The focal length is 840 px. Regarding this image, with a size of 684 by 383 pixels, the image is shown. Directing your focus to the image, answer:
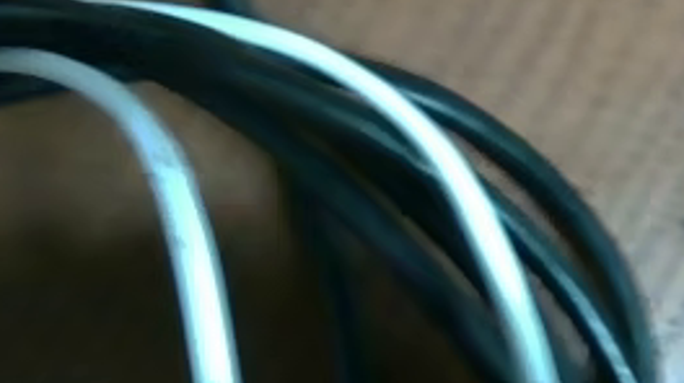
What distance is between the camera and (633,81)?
116 millimetres

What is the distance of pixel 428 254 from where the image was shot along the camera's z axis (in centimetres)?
10.5

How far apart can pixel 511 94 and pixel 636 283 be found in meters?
0.03

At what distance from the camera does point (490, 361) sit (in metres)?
0.10

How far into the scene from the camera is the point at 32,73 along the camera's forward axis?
10.9 centimetres

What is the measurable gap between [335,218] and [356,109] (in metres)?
0.02

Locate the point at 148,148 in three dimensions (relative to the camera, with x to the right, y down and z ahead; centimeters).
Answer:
(-2.2, -0.5, 10.7)

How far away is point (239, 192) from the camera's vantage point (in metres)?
0.12

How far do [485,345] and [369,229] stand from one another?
2.1cm

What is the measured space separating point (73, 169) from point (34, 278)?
0.01 meters

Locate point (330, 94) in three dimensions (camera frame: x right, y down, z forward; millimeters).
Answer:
(-1, -11, 101)

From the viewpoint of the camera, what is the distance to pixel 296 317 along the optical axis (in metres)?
0.11

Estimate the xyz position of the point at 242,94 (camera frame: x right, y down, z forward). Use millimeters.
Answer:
(-11, -12, 105)

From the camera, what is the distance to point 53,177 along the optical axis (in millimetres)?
118

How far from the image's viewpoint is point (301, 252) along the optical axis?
113mm

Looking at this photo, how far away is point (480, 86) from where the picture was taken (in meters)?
0.12

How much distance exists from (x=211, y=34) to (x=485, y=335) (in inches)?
1.96

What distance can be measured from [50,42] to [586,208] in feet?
0.23
